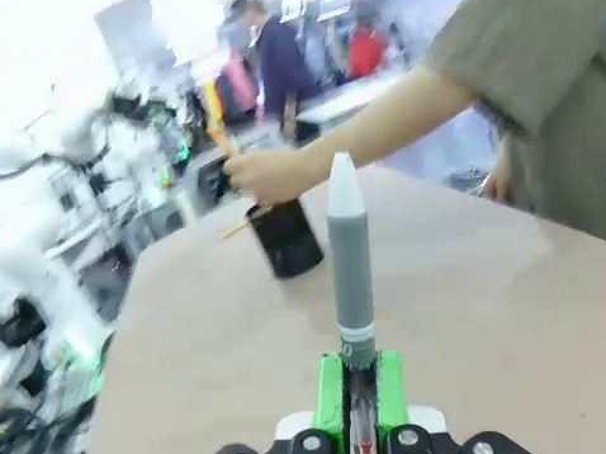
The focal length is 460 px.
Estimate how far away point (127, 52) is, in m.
3.752
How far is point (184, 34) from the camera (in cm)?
392.8
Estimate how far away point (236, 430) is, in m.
0.389
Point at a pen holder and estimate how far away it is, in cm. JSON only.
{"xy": [283, 230], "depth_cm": 59.7}
